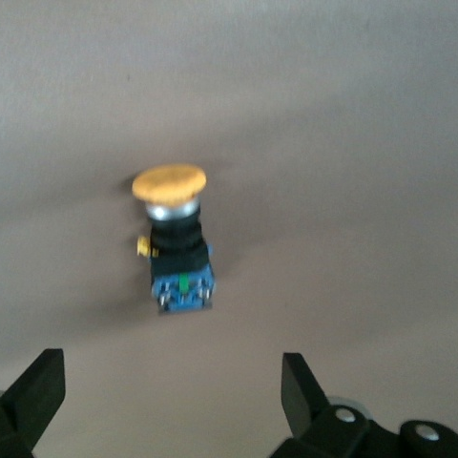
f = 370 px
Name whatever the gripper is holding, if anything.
Nothing
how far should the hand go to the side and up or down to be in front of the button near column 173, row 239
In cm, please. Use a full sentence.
The lateral and vertical move bringing the gripper in line with the button near column 173, row 239 is 0.2 cm to the left and 5.6 cm up.
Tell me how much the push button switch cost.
I can't tell its price from a photo.
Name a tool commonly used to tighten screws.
A screwdriver
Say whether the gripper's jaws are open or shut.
Open
